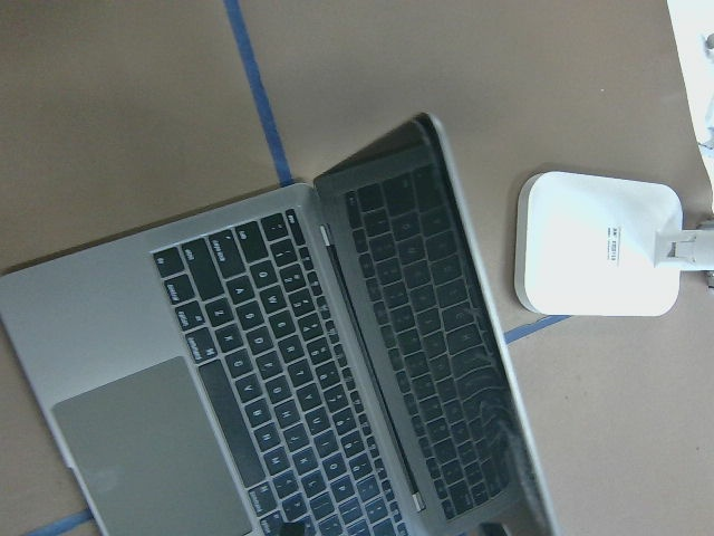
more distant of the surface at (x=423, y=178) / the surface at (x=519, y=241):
surface at (x=519, y=241)
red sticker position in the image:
not visible
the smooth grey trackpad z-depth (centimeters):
34.6
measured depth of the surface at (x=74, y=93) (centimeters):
32.8
